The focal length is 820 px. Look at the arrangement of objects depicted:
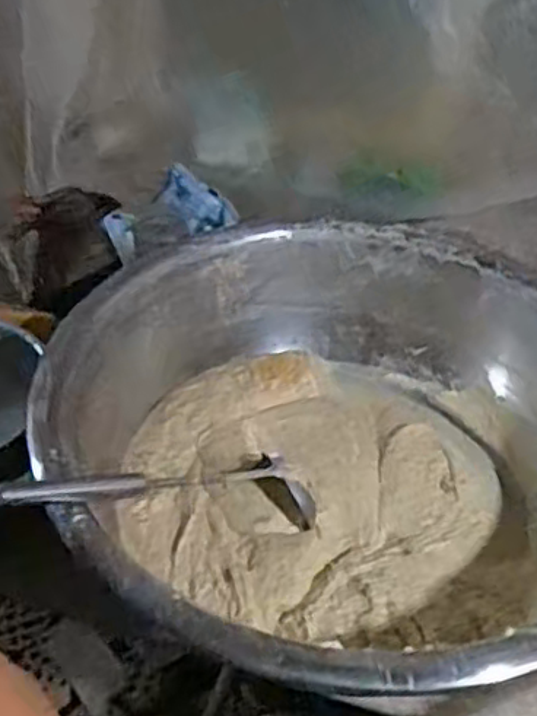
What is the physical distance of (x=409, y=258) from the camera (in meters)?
1.015

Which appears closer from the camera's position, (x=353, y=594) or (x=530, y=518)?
(x=353, y=594)

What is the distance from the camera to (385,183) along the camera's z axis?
107.8 cm

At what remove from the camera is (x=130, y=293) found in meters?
0.927

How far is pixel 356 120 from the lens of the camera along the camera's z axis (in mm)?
1051

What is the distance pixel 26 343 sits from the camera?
927 mm

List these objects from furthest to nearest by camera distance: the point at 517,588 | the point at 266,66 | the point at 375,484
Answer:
the point at 266,66
the point at 375,484
the point at 517,588

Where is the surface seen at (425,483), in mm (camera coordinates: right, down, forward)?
(171, 135, 898)

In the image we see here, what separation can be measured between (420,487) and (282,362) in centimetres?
24.4

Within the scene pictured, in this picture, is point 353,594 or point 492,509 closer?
point 353,594

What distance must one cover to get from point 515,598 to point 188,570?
31.6 centimetres

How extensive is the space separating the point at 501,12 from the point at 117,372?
0.574 meters

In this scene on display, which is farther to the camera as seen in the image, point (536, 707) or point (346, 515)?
point (346, 515)

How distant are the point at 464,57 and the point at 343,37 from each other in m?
0.150

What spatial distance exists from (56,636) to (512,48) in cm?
75.5

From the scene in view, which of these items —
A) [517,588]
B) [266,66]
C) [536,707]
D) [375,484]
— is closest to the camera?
[536,707]

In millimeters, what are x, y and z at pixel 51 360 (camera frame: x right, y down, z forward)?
(-208, 2, 798)

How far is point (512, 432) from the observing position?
38.23 inches

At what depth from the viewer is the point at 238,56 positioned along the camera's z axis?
3.339 ft

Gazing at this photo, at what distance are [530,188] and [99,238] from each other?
53.2cm

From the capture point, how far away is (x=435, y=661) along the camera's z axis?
577 mm

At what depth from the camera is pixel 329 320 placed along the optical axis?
105.9 cm

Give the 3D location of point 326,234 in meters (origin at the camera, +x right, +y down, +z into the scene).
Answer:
(0.072, -0.154, 1.013)
